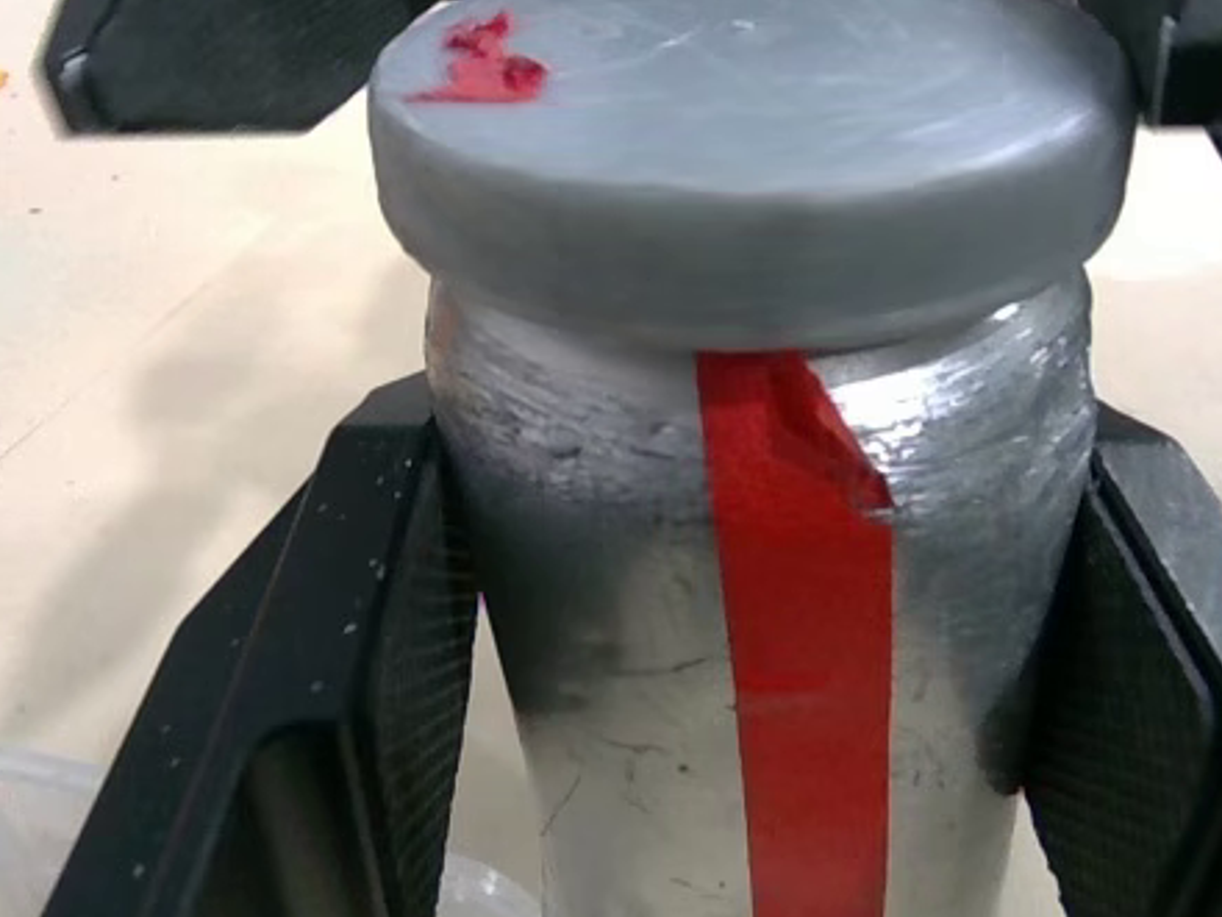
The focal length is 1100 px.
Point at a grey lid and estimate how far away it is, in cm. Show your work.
Location: (773, 151)
Edge pixels: (376, 152), (1128, 152)
Apparent size = 1128 - 376 = 752 px
True size ≈ 4.4 cm
Distance from the camera = focal length * true size / apparent size = 1100 * 4.4 / 752 = 6.4 cm
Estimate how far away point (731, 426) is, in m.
0.06
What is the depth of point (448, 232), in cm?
6.3
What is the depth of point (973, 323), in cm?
6.2
